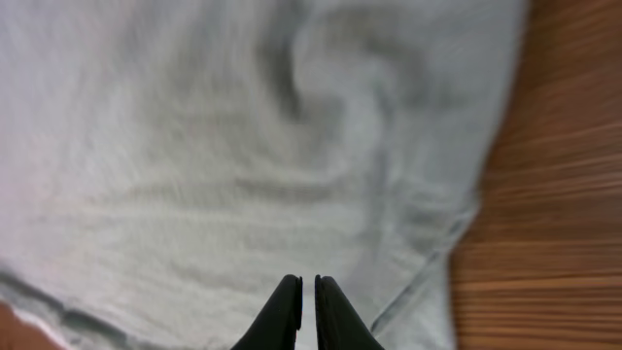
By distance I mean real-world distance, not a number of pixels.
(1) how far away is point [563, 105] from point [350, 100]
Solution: 6.5 cm
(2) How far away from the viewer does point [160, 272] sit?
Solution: 23.2 cm
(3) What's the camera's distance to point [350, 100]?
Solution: 11.7 cm
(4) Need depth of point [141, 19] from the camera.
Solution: 13.9 cm
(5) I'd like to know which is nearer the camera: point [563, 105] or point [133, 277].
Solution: point [563, 105]
